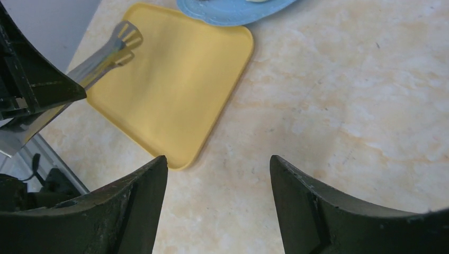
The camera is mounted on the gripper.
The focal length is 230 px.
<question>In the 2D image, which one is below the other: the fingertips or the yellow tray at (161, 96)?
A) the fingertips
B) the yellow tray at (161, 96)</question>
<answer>A) the fingertips</answer>
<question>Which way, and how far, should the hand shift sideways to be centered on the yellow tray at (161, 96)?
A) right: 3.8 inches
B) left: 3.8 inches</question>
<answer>B) left: 3.8 inches</answer>
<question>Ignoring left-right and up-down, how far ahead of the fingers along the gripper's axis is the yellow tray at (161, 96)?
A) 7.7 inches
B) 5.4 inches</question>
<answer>A) 7.7 inches</answer>
